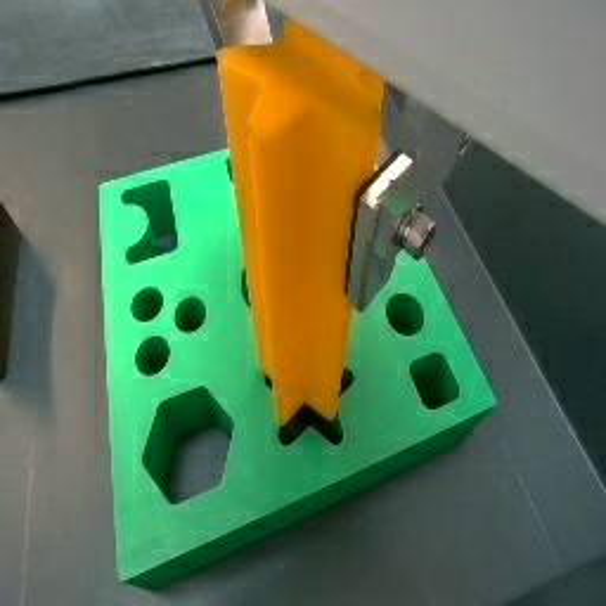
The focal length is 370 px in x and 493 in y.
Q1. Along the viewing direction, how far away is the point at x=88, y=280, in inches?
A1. 12.7 inches

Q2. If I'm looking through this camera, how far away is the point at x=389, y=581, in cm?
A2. 23.0 centimetres

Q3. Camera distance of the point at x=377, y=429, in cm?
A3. 22.1 centimetres

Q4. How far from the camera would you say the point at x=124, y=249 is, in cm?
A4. 27.4 centimetres

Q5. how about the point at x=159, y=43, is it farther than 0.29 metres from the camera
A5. Yes

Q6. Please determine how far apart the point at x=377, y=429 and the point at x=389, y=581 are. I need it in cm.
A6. 7.5 centimetres

